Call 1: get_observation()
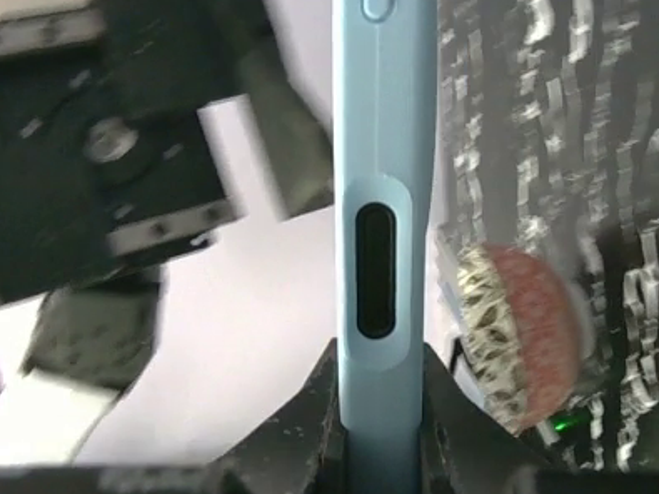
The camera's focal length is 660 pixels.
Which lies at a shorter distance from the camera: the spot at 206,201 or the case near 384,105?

case near 384,105

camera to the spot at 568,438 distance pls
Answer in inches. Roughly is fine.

17

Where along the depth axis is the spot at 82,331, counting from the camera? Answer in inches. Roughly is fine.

14

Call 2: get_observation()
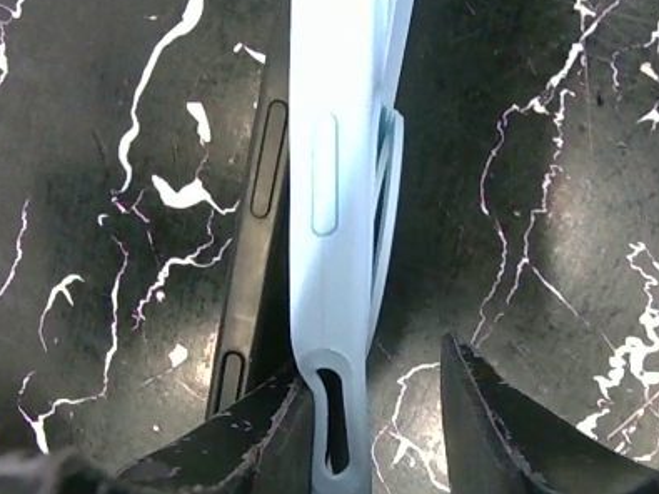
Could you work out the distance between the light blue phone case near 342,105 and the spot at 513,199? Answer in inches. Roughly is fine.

3

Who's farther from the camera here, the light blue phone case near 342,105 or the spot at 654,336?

spot at 654,336

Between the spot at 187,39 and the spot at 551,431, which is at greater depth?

spot at 187,39

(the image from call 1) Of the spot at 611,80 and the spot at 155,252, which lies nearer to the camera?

spot at 155,252

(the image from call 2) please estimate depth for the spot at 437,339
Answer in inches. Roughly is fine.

7

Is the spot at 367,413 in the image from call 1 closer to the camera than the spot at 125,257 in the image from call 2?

Yes

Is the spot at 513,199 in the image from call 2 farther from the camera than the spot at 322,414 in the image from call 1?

Yes

